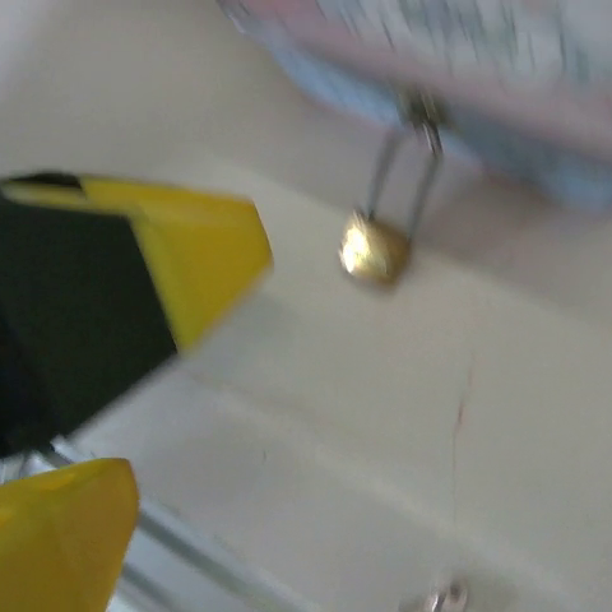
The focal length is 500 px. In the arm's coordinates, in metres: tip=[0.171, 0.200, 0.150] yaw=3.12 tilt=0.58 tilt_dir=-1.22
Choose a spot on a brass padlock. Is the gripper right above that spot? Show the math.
Brass padlock: pixel (374, 251)
Where the gripper would land: (451, 400)
Error right in the picture ≈ -0.032 m
Error up in the picture ≈ 0.066 m
Picture right, in the arm's axes = (cos(yaw), sin(yaw)) = (cos(3.12), sin(3.12)) = (-1.000, 0.022)
Picture up, in the arm's axes = (-sin(yaw), cos(yaw)) = (-0.022, -1.000)
Move = error right × picture right + error up × picture up = -0.032 × (-1.000, 0.022) + 0.066 × (-0.022, -1.000) = (0.031, -0.067) m
New position = tip + move = (0.171, 0.200) + (0.031, -0.067) = (0.202, 0.133) m
Length of the move = √(0.031² + (-0.067)²) = 0.074 m
Lined up (within 0.02 m)? 0.074 ≥ 0.02, so no
